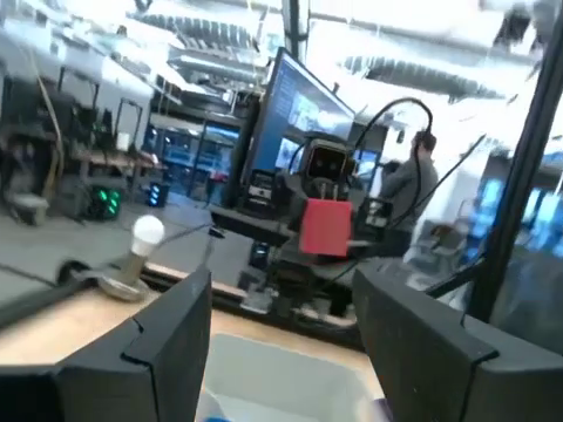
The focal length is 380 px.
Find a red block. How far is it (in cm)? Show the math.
Position in the image: (327, 226)
Edge pixels: (323, 255), (328, 201)
Size in pixels = √((328 - 323)² + (255 - 201)²) = 54 px
True size ≈ 5.6 cm
Distance from the camera = focal length × true size / size in pixels = 380 × 5.6 / 54 = 39.4 cm
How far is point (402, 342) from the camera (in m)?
0.08
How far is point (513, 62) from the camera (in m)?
3.45
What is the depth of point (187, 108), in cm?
511.2
